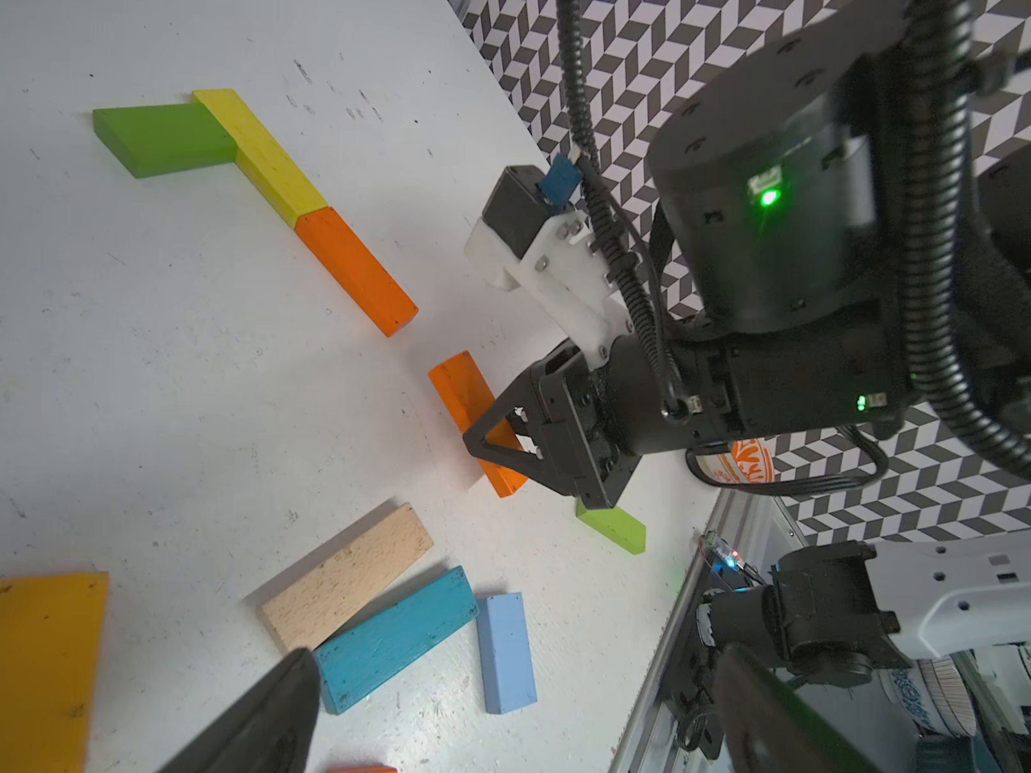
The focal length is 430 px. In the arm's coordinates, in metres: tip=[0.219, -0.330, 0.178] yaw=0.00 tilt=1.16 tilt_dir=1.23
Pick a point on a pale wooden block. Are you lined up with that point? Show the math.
Pale wooden block: pixel (322, 600)
Where the gripper would land if lowered straight down: (291, 682)
Gap right in the picture ~ 0.004 m
Gap up in the picture ~ 0.033 m
Picture right, in the arm's axes = (cos(yaw), sin(yaw)) = (cos(0.00), sin(0.00)) = (1.000, 0.000)
Picture up, in the arm's axes = (-sin(yaw), cos(yaw)) = (0.000, 1.000)
Move = gap right * picture right + gap up * picture up = 0.004 * (1.000, 0.000) + 0.033 * (0.000, 1.000) = (0.004, 0.033) m
New position = tip + move = (0.219, -0.330) + (0.004, 0.033) = (0.223, -0.297) m
Length of the move = sqrt(0.004**2 + 0.033**2) = 0.033 m
Lined up (within 0.02 m)? 0.033 >= 0.02, so no
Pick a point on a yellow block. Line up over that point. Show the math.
Yellow block: pixel (30, 706)
Where the gripper would land if lowered straight down: (291, 682)
Gap right in the picture ~ -0.086 m
Gap up in the picture ~ -0.008 m
Picture right, in the arm's axes = (cos(yaw), sin(yaw)) = (cos(0.00), sin(0.00)) = (1.000, 0.000)
Picture up, in the arm's axes = (-sin(yaw), cos(yaw)) = (0.000, 1.000)
Move = gap right * picture right + gap up * picture up = -0.086 * (1.000, 0.000) + (-0.008) * (0.000, 1.000) = (-0.086, -0.008) m
New position = tip + move = (0.219, -0.330) + (-0.086, -0.008) = (0.133, -0.338) m
Length of the move = sqrt((-0.086)**2 + (-0.008)**2) = 0.086 m
Already lined up (within 0.02 m)? 0.086 >= 0.02, so no
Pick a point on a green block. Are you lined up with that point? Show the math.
Green block: pixel (163, 138)
Where the gripper would land if lowered straight down: (291, 682)
Gap right in the picture ~ -0.136 m
Gap up in the picture ~ 0.246 m
Picture right, in the arm's axes = (cos(yaw), sin(yaw)) = (cos(0.00), sin(0.00)) = (1.000, 0.000)
Picture up, in the arm's axes = (-sin(yaw), cos(yaw)) = (0.000, 1.000)
Move = gap right * picture right + gap up * picture up = -0.136 * (1.000, 0.000) + 0.246 * (0.000, 1.000) = (-0.136, 0.246) m
New position = tip + move = (0.219, -0.330) + (-0.136, 0.246) = (0.083, -0.084) m
Length of the move = sqrt((-0.136)**2 + 0.246**2) = 0.281 m
Lined up (within 0.02 m)? 0.281 >= 0.02, so no
